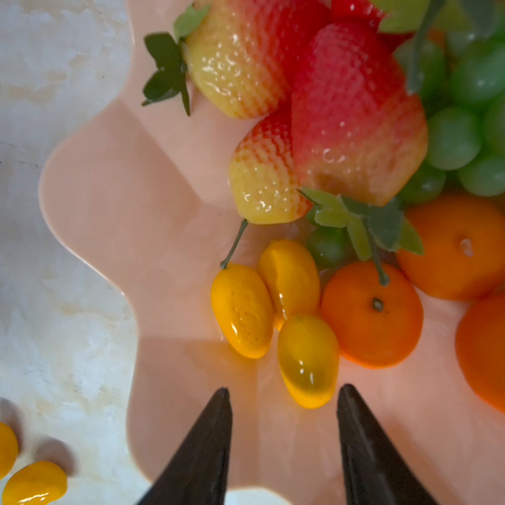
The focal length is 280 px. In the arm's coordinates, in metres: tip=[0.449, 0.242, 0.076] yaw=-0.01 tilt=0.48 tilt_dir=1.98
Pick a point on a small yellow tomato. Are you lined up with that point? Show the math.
Small yellow tomato: pixel (308, 342)
Going straight down, the gripper lands at: (295, 385)
Error right in the picture ≈ 0.005 m
Error up in the picture ≈ 0.016 m
Picture right, in the arm's axes = (cos(yaw), sin(yaw)) = (cos(-0.01), sin(-0.01)) = (1.000, -0.010)
Picture up, in the arm's axes = (-sin(yaw), cos(yaw)) = (0.010, 1.000)
Move = error right × picture right + error up × picture up = 0.005 × (1.000, -0.010) + 0.016 × (0.010, 1.000) = (0.005, 0.016) m
New position = tip + move = (0.449, 0.242) + (0.005, 0.016) = (0.454, 0.258) m
Length of the move = √(0.005² + 0.016²) = 0.017 m
Lined up (within 0.02 m)? 0.017 < 0.02, so yes
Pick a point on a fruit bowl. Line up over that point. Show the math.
Fruit bowl: pixel (136, 204)
Going straight down, the gripper lands at: (295, 385)
Error right in the picture ≈ -0.067 m
Error up in the picture ≈ 0.064 m
Picture right, in the arm's axes = (cos(yaw), sin(yaw)) = (cos(-0.01), sin(-0.01)) = (1.000, -0.010)
Picture up, in the arm's axes = (-sin(yaw), cos(yaw)) = (0.010, 1.000)
Move = error right × picture right + error up × picture up = -0.067 × (1.000, -0.010) + 0.064 × (0.010, 1.000) = (-0.066, 0.065) m
New position = tip + move = (0.449, 0.242) + (-0.066, 0.065) = (0.383, 0.307) m
Length of the move = √((-0.066)² + 0.065²) = 0.093 m
Lined up to begin with (within 0.02 m)? 0.093 ≥ 0.02, so no
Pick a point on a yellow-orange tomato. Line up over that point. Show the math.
Yellow-orange tomato: pixel (38, 485)
Going straight down, the gripper lands at: (295, 385)
Error right in the picture ≈ -0.173 m
Error up in the picture ≈ -0.099 m
Picture right, in the arm's axes = (cos(yaw), sin(yaw)) = (cos(-0.01), sin(-0.01)) = (1.000, -0.010)
Picture up, in the arm's axes = (-sin(yaw), cos(yaw)) = (0.010, 1.000)
Move = error right × picture right + error up × picture up = -0.173 × (1.000, -0.010) + (-0.099) × (0.010, 1.000) = (-0.174, -0.097) m
New position = tip + move = (0.449, 0.242) + (-0.174, -0.097) = (0.275, 0.145) m
Length of the move = √((-0.174)² + (-0.097)²) = 0.199 m
Lined up to begin with (within 0.02 m)? 0.199 ≥ 0.02, so no
